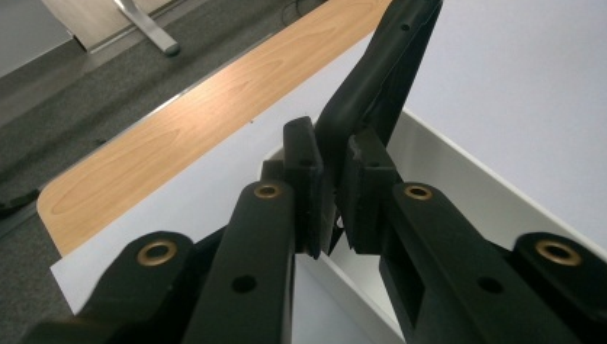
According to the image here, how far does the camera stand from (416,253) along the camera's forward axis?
0.217 ft

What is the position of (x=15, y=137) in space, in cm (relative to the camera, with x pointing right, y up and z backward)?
(-111.3, 13.5, -120.8)

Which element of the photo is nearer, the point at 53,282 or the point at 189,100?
the point at 189,100

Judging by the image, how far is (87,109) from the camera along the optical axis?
126.2 centimetres

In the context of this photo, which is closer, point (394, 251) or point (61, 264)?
point (394, 251)

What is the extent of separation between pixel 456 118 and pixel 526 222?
0.511 feet

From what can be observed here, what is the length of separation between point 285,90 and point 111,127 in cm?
113.0

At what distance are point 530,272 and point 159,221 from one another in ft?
0.843

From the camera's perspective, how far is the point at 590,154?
0.879 feet

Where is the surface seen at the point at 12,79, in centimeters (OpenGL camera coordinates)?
(-126.2, 40.3, -135.9)

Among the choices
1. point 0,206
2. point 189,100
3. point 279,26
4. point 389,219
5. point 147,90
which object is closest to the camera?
point 389,219

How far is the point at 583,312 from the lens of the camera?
0.052m

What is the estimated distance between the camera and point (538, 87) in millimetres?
306

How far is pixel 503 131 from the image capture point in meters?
0.284

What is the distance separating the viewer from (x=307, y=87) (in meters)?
0.323

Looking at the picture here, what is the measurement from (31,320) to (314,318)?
3.558 feet

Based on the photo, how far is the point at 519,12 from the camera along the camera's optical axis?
36.1cm

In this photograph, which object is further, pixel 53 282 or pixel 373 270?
pixel 53 282

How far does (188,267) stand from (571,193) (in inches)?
11.99

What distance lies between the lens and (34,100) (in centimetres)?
129.5

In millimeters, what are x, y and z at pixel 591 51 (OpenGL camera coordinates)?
(299, 125, -326)

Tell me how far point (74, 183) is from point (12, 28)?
56.12 inches

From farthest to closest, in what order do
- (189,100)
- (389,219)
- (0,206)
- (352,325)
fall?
(0,206), (189,100), (352,325), (389,219)
